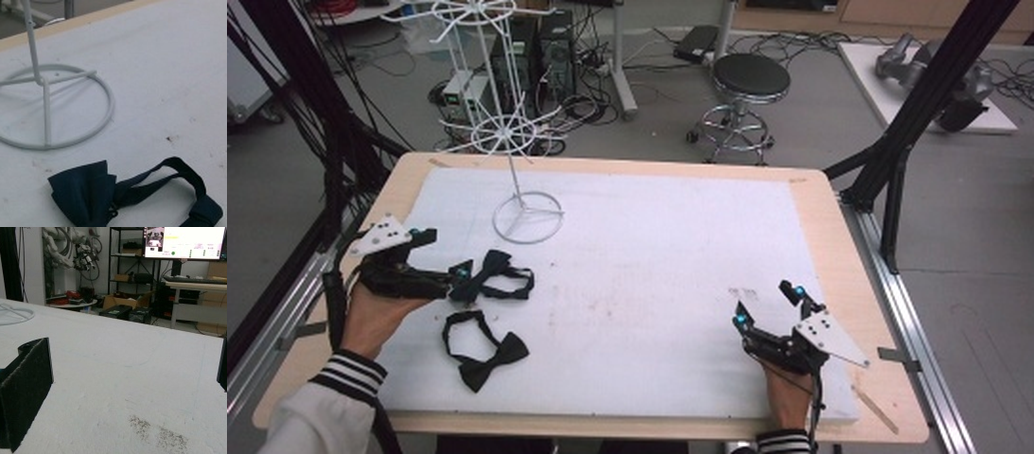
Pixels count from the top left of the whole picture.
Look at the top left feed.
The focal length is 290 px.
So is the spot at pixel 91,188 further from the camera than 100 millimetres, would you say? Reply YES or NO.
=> YES.
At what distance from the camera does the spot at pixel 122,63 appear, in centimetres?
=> 36.7 centimetres.
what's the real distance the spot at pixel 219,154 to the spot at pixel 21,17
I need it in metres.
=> 1.994 metres.
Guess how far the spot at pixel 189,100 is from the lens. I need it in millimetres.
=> 318 millimetres.
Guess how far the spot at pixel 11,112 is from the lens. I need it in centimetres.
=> 28.5 centimetres.
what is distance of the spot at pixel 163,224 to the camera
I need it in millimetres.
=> 205 millimetres.
